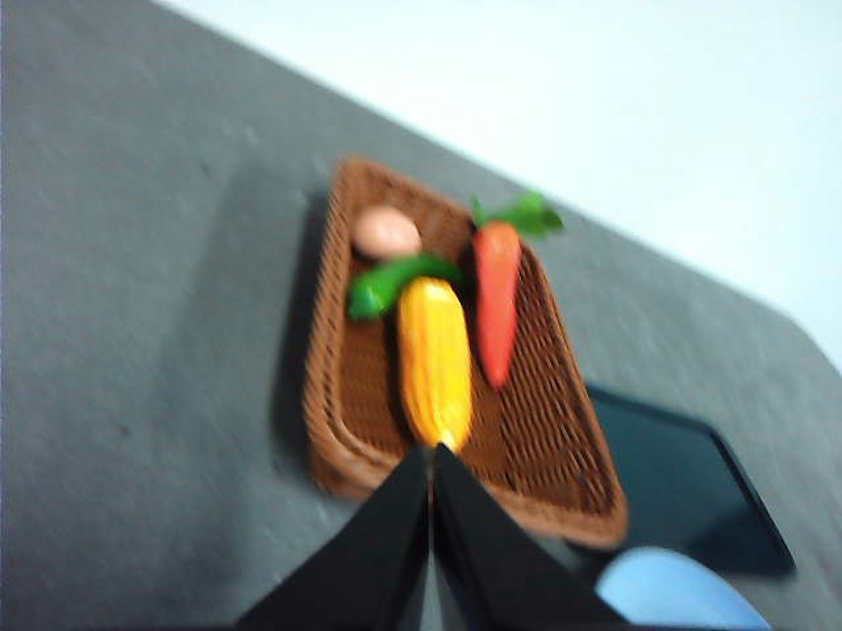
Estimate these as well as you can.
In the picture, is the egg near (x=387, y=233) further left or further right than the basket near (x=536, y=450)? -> left
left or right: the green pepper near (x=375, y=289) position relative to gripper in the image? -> left
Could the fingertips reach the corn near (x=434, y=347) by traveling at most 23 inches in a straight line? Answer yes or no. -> yes
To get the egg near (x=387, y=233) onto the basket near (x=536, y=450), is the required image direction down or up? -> down
